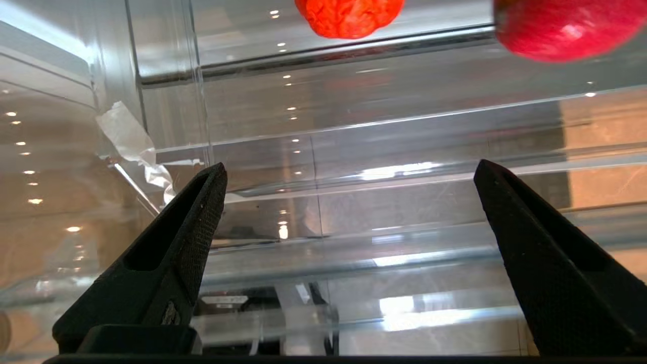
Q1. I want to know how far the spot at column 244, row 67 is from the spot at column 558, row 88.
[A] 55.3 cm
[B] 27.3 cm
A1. B

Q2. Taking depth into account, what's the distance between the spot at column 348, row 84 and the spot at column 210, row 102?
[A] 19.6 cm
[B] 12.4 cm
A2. B

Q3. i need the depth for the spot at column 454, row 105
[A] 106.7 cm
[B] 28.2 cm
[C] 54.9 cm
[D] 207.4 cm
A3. B

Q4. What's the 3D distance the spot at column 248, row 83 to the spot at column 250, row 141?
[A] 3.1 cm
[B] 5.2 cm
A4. B

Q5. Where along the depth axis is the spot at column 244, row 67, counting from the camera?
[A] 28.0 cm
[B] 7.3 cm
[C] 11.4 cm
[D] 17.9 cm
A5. A

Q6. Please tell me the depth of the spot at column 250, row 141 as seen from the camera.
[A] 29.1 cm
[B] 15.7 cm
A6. A

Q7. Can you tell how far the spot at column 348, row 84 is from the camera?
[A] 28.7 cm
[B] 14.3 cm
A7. A

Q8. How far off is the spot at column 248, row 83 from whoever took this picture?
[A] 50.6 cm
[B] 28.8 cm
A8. B

